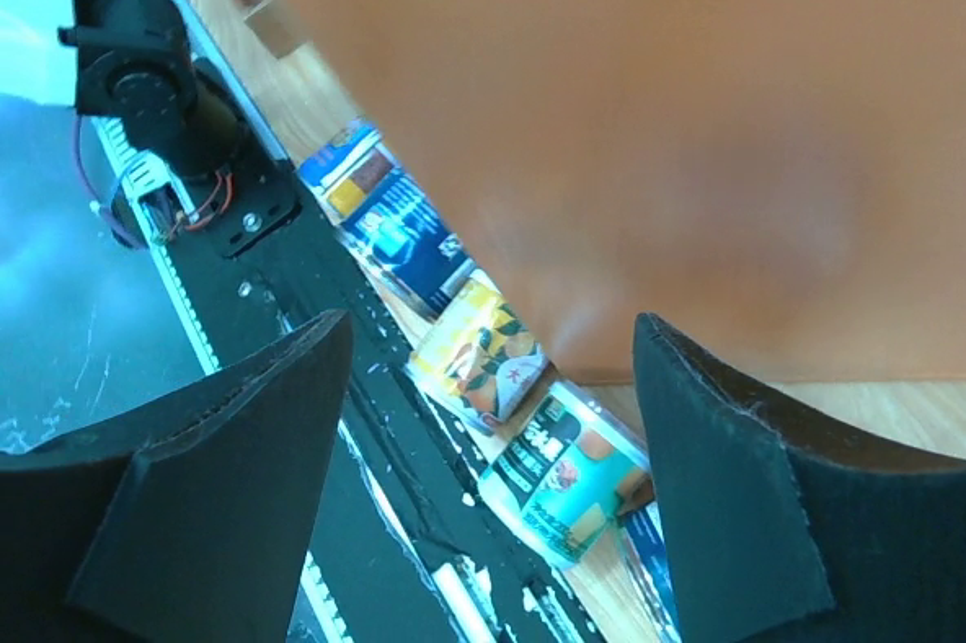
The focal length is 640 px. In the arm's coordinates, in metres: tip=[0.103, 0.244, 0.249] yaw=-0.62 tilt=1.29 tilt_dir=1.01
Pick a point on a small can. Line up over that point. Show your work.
Small can: at (560, 483)
Where the gripper would land: (584, 433)
Offset right in the image ≈ -0.012 m
Offset up in the image ≈ -0.022 m
Image right, in the arm's axes = (cos(yaw), sin(yaw)) = (cos(-0.62), sin(-0.62)) = (0.814, -0.581)
Image up, in the arm's axes = (-sin(yaw), cos(yaw)) = (0.581, 0.814)
Move = offset right * image right + offset up * image up = -0.012 * (0.814, -0.581) + (-0.022) * (0.581, 0.814) = (-0.023, -0.011) m
Goal = tip + move = (0.103, 0.244) + (-0.023, -0.011) = (0.080, 0.233) m
Length of the move = sqrt((-0.023)^2 + (-0.011)^2) = 0.025 m
Lined up before moving (within 0.02 m)? 0.025 >= 0.02, so no
